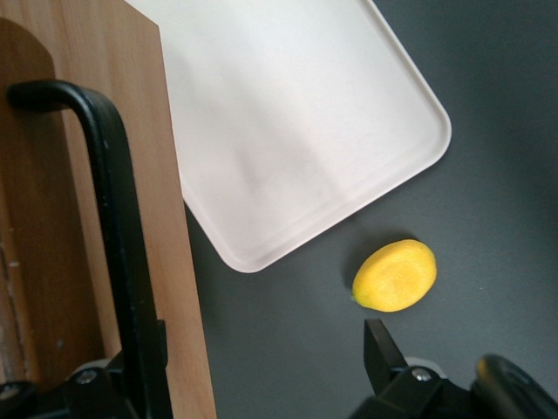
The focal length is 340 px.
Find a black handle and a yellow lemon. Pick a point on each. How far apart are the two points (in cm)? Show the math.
Black handle: pixel (146, 386), depth ≈ 10.7 cm
Yellow lemon: pixel (396, 277), depth ≈ 30.9 cm
Gap across the image ≈ 14.9 cm
Depth gap = 30.9 - 10.7 = 20.2 cm
Distance = √(gap across the image² + depth gap²) = √(14.9² + 20.2²) = 25.1 cm
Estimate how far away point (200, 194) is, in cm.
37.6
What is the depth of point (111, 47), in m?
0.17
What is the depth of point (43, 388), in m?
0.11
